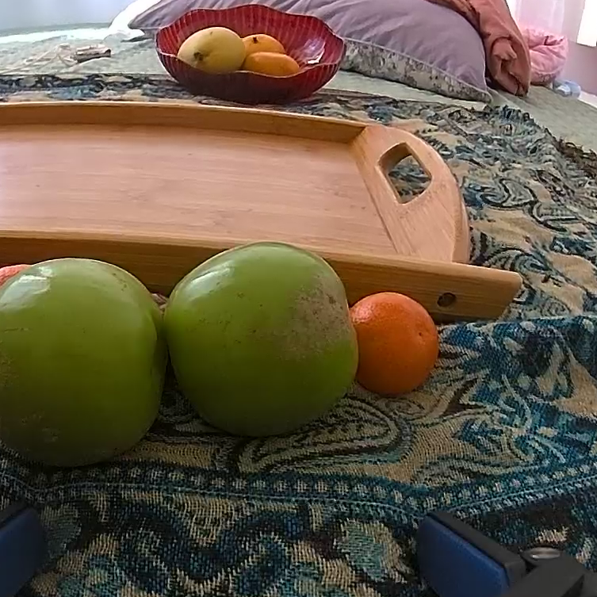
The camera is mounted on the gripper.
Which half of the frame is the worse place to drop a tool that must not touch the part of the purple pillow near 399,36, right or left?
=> right
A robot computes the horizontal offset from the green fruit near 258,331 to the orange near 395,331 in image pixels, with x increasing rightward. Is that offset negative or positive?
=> positive
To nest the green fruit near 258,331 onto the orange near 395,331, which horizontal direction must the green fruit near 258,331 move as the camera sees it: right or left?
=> right
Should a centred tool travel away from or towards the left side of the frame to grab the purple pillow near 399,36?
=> away from
